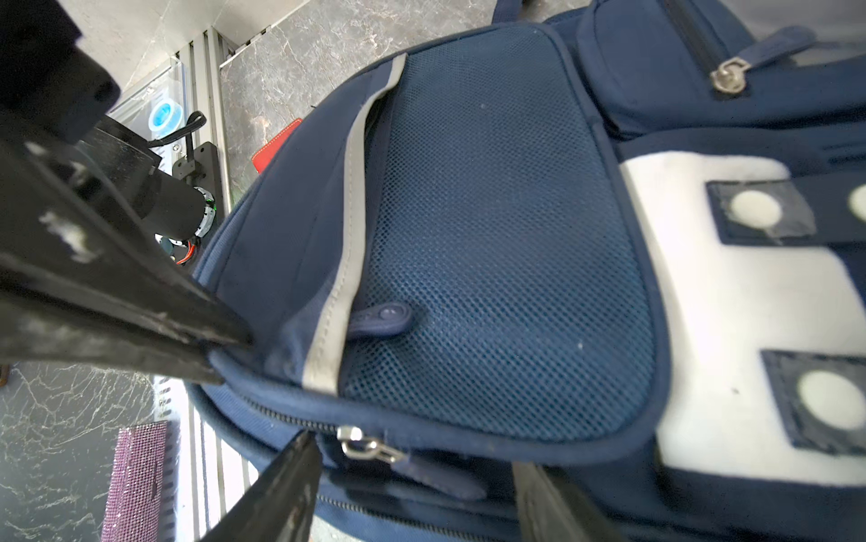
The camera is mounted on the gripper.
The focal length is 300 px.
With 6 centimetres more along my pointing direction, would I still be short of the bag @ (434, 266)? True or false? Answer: False
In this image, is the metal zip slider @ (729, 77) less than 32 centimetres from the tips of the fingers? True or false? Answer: True
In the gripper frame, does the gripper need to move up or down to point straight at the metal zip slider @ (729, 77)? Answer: Go up.
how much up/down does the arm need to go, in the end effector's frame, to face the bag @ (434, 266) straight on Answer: 4.1 centimetres up.
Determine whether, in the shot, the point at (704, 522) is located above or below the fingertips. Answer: The point at (704, 522) appears below the fingertips in the shot.
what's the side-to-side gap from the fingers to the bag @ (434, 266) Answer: About 0.8 centimetres to the right.
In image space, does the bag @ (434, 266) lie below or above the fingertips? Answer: The bag @ (434, 266) appears above the fingertips in the picture.
